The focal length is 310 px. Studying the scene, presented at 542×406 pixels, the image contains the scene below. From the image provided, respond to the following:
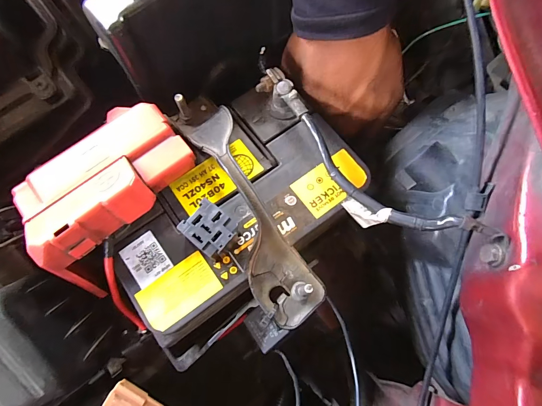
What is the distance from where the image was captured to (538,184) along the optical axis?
0.16 metres

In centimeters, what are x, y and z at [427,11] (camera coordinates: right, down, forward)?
(17.3, -21.4, 36.2)

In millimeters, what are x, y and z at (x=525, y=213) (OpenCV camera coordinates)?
(126, 5, 165)

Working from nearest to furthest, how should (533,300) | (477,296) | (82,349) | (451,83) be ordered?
(533,300), (477,296), (82,349), (451,83)

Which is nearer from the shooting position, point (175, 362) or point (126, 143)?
point (126, 143)

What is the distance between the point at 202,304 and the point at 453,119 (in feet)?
0.76

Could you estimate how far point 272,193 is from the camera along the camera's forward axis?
22.2cm

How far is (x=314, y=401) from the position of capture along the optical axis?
12.87 inches

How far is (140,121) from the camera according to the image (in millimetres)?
202

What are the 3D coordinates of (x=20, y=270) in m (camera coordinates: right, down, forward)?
(-0.187, 0.050, 0.216)

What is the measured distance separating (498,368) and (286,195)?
15.0 cm

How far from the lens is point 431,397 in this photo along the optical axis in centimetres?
22.9

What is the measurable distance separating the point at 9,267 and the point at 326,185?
238 mm

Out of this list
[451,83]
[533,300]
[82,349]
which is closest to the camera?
[533,300]

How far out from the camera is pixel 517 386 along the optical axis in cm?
16.2

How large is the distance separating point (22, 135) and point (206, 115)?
140 millimetres

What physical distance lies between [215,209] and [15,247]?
0.16 meters

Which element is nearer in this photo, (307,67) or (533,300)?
(533,300)

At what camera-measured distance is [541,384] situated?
0.522 feet

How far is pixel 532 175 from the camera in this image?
6.57 inches

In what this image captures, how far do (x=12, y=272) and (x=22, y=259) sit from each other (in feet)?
0.03

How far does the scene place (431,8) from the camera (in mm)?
360
